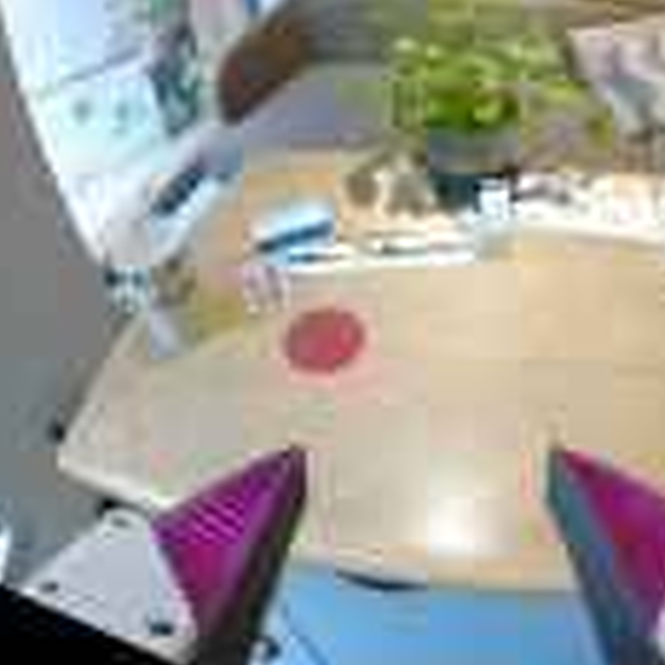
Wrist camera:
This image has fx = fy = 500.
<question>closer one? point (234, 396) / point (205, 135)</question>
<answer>point (234, 396)</answer>
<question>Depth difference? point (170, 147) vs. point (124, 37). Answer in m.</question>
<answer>0.34</answer>
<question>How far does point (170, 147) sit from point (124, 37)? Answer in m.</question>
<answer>0.41</answer>
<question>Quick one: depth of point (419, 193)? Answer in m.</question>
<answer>0.68</answer>
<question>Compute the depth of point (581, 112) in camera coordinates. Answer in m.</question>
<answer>1.21</answer>
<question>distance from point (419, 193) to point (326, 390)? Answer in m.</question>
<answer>0.32</answer>
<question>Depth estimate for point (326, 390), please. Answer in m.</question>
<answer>0.52</answer>
